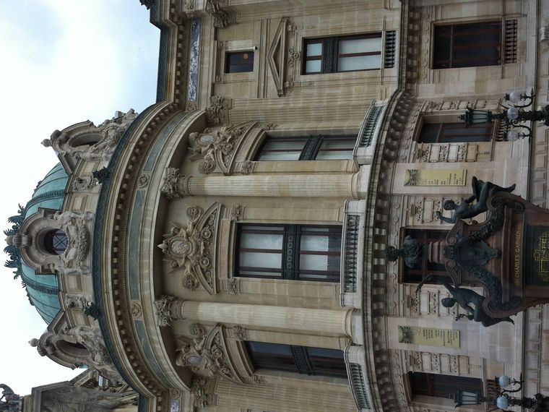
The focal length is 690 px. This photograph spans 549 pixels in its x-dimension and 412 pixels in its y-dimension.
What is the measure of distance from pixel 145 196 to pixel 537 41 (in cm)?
1437

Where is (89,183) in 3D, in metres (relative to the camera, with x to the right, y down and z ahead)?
(-7.05, -0.87, 26.28)

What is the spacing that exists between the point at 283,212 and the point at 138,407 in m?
10.2

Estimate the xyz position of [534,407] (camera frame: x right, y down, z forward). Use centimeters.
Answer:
(729, 563, 1940)

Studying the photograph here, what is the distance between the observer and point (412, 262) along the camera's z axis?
58.8 feet

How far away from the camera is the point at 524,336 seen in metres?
20.1

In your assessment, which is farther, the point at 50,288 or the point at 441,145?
the point at 50,288

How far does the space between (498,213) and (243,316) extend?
10069mm

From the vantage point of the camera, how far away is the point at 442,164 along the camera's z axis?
2179cm

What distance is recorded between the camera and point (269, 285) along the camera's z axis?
2336cm

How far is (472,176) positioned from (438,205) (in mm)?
1323

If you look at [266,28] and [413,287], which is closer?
[413,287]

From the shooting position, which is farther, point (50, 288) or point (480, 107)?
point (50, 288)

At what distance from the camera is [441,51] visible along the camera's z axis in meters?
25.2

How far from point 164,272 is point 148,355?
10.9ft

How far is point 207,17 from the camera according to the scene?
27.8m

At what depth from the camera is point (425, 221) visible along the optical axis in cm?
2131

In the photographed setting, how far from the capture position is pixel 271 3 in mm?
26525

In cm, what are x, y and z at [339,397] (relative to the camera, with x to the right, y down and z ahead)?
(229, 678, 2436)

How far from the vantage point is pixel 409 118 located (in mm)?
23534

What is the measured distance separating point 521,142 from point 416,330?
6.52 m
